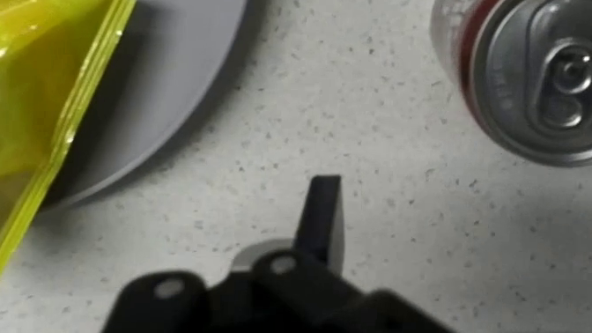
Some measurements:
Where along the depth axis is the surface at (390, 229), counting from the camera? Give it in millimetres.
about 291 millimetres
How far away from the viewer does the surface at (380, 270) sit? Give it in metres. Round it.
about 0.30 metres
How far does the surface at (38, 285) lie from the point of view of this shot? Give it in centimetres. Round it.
about 32 centimetres
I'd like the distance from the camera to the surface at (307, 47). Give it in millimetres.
about 269 millimetres
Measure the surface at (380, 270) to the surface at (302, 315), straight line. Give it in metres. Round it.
about 0.20 metres
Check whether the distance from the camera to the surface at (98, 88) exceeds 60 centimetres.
no
